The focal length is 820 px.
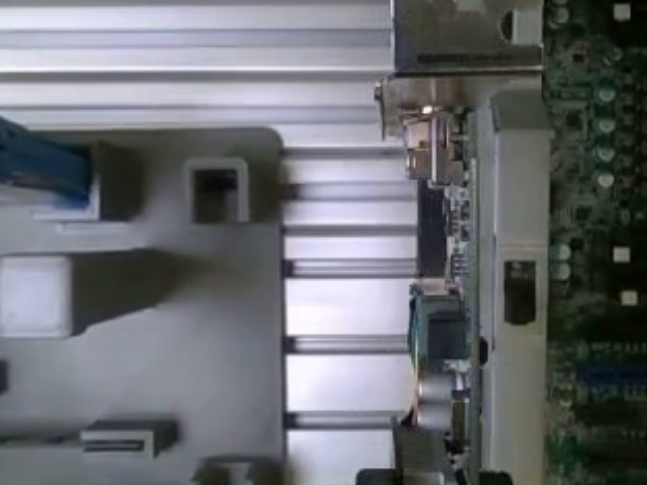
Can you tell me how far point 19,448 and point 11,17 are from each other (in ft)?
0.725

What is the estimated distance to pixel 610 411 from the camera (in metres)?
0.391

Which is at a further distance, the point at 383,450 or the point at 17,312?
the point at 383,450

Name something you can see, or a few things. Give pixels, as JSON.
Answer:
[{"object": "gpu", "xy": [455, 339]}]

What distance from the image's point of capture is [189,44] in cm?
42.7

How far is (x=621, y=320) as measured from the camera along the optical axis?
389 mm

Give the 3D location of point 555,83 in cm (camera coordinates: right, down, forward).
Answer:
(11.3, -7.8, 39.2)

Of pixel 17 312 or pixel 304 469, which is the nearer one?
pixel 17 312

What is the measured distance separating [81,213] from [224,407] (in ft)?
0.395

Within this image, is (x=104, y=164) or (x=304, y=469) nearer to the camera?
(x=104, y=164)

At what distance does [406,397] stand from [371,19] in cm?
19.6

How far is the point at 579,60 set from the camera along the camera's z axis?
39.0 centimetres

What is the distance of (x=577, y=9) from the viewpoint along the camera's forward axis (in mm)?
390

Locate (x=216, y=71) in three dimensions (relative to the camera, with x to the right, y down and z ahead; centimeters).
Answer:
(-5.5, -8.8, 42.6)

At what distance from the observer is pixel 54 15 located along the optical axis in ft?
1.416

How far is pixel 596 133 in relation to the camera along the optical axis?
389 millimetres

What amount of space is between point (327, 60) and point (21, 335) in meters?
0.213

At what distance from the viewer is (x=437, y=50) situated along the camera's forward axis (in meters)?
0.146
